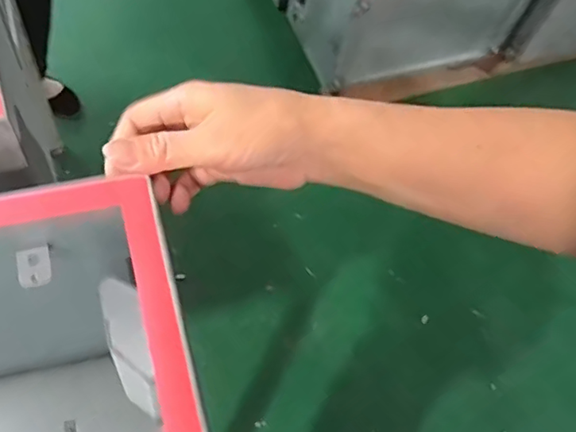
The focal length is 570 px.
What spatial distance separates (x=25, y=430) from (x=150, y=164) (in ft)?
1.194

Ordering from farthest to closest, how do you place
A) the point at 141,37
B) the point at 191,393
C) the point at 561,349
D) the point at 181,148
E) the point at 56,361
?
1. the point at 141,37
2. the point at 561,349
3. the point at 56,361
4. the point at 181,148
5. the point at 191,393

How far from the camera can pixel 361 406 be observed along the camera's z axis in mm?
1375

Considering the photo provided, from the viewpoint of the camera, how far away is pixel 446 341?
141.3 cm

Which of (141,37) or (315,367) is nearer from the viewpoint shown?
(315,367)

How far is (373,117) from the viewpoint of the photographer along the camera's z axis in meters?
0.300

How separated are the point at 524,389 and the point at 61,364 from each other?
1164 mm

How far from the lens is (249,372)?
1.265 m

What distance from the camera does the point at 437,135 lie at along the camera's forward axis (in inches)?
12.17

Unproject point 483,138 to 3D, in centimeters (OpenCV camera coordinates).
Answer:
(9.4, -3.7, 30.6)

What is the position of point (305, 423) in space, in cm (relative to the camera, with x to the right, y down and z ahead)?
(3.6, 47.4, 128.5)

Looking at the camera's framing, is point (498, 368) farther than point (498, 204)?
Yes

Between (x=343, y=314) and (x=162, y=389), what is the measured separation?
1165 millimetres

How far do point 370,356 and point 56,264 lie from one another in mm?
997

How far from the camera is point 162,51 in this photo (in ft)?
7.358

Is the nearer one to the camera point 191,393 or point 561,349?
point 191,393

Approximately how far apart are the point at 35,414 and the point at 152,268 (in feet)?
1.106

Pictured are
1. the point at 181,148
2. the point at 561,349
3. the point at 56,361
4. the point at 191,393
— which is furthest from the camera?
the point at 561,349

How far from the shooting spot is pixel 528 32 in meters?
1.734

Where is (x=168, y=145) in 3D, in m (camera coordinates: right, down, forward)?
(-0.060, -0.035, 0.282)

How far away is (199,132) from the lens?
0.284 m

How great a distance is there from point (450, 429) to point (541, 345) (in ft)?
0.914

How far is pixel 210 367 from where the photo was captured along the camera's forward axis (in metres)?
1.230
